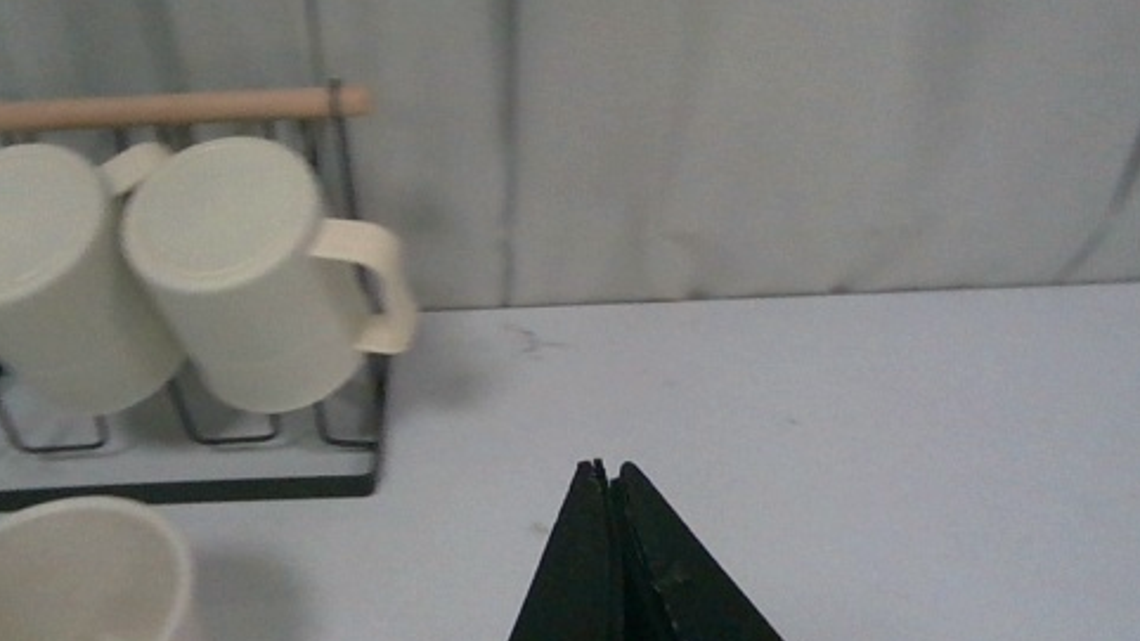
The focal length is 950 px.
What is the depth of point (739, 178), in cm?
49.7
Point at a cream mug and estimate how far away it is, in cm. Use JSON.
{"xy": [10, 244], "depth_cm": 33.3}
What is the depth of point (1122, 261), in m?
0.551
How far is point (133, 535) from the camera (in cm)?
31.1
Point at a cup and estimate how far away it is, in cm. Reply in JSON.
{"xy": [237, 251], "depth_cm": 33.2}
